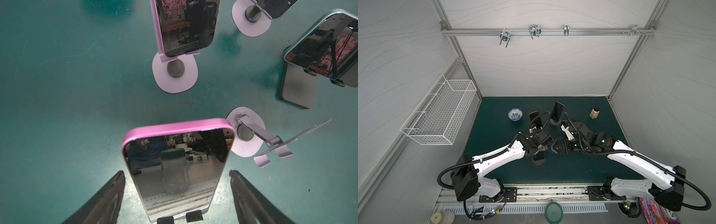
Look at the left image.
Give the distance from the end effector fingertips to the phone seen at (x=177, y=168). 0.010m from the fingertips.
